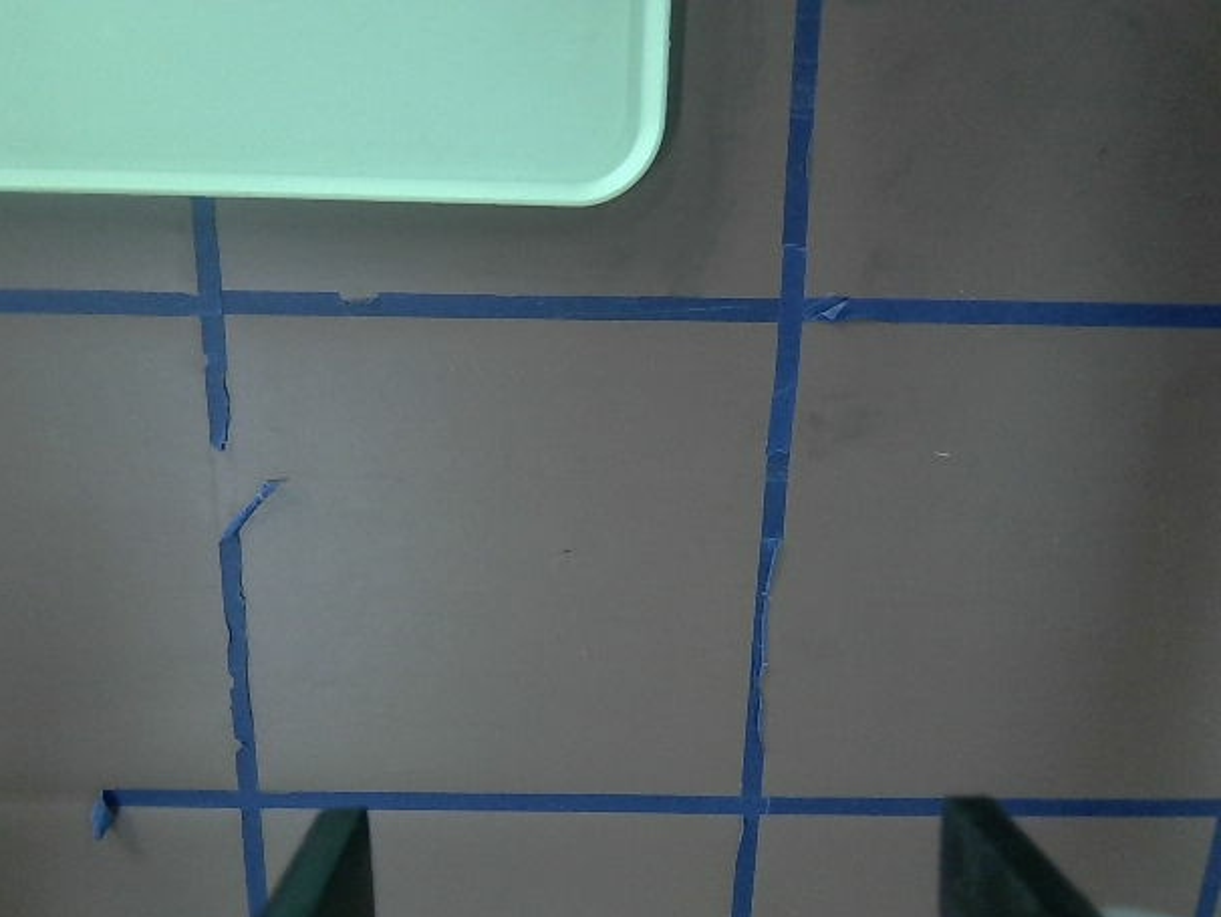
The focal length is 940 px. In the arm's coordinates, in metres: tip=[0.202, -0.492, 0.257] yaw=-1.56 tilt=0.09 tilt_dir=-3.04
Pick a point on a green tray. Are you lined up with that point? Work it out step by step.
Green tray: pixel (510, 101)
Where the gripper would land: (606, 502)
Offset right in the picture: about -0.035 m
Offset up in the picture: about 0.166 m
Picture right, in the arm's axes = (cos(yaw), sin(yaw)) = (cos(-1.56), sin(-1.56)) = (0.011, -1.000)
Picture up, in the arm's axes = (-sin(yaw), cos(yaw)) = (1.000, 0.011)
Move = offset right * picture right + offset up * picture up = -0.035 * (0.011, -1.000) + 0.166 * (1.000, 0.011) = (0.166, 0.037) m
Goal = tip + move = (0.202, -0.492) + (0.166, 0.037) = (0.368, -0.455) m
Distance to move = sqrt(0.166^2 + 0.037^2) = 0.170 m
Lined up (within 0.02 m)? 0.170 >= 0.02, so no
